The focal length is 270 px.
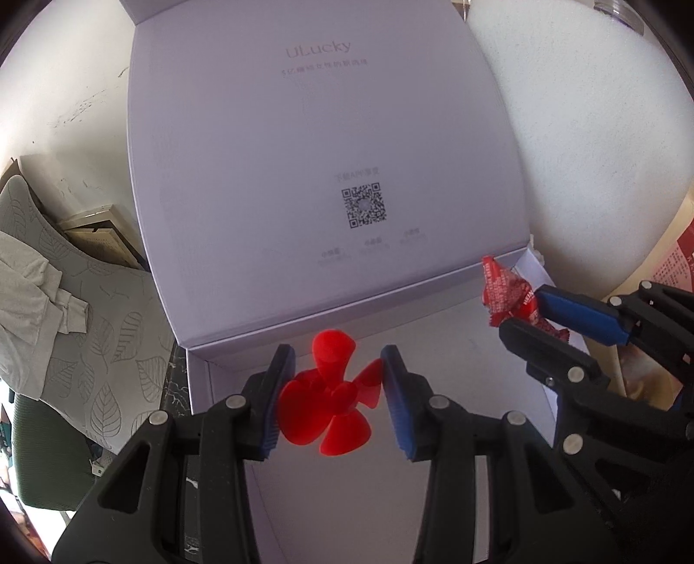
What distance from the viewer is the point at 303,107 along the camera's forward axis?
10.7cm

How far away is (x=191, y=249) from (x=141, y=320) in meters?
0.57

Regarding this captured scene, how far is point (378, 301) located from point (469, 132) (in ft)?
0.36

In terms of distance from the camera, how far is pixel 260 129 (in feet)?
0.35

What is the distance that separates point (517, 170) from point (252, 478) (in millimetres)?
255

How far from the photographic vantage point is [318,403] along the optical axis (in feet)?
0.29

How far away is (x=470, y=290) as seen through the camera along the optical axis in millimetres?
169

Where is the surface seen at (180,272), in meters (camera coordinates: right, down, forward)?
(-0.076, -0.003, 0.113)

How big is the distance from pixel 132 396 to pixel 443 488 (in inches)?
24.81

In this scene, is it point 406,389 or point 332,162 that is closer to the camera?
point 406,389

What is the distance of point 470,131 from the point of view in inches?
4.72

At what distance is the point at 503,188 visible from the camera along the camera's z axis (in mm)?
130

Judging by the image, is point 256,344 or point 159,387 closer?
point 256,344

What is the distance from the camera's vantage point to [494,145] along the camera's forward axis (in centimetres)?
12.4

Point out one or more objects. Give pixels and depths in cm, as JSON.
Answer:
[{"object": "open white box", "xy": [368, 484], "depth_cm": 12.6}, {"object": "red propeller", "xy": [332, 397], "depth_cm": 9.0}]

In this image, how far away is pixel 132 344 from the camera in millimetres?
467

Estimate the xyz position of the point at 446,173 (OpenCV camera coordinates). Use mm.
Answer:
(57, -54, 123)

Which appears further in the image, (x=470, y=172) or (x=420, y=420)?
(x=470, y=172)
